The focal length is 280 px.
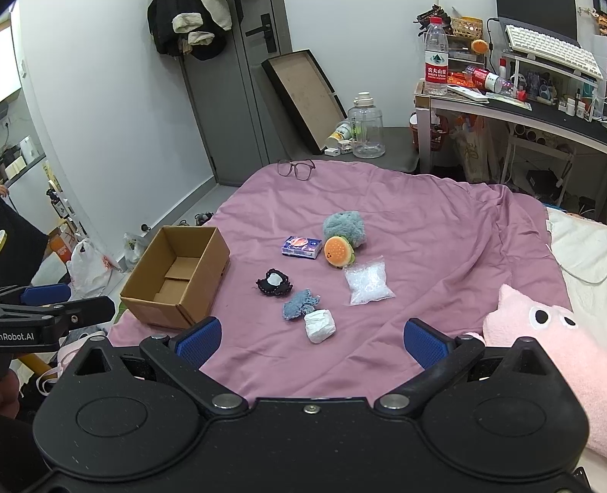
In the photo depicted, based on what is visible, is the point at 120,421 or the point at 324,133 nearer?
the point at 120,421

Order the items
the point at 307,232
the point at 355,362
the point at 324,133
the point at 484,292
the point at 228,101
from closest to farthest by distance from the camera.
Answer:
the point at 355,362 → the point at 484,292 → the point at 307,232 → the point at 324,133 → the point at 228,101

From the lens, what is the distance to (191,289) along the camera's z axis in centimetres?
45.9

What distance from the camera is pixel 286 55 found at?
95.2 cm

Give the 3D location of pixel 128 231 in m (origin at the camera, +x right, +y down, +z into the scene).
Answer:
(-0.999, -0.087, 1.412)

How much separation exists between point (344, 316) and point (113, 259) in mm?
1461

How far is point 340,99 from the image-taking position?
1189 millimetres

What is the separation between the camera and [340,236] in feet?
1.771

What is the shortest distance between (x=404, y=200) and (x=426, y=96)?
11.37 inches

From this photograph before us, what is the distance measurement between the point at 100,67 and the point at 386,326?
1.647m

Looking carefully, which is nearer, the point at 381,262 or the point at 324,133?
the point at 381,262

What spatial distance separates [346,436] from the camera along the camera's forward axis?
0.046 meters

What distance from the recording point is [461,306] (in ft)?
1.386

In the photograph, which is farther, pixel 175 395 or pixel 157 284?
pixel 157 284

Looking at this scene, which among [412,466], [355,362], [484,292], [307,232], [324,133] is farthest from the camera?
[324,133]

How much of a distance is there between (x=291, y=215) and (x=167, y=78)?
54.68 inches

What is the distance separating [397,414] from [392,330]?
36.4 cm

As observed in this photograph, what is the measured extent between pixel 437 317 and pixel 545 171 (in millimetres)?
1039

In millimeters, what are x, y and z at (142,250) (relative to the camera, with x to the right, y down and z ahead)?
(-844, 20, 1330)

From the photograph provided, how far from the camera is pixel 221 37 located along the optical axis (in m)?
1.130

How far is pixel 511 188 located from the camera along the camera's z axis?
0.891m

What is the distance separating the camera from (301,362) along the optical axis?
1.314 ft

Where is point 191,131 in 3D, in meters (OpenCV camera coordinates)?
(-0.726, -0.748, 1.650)
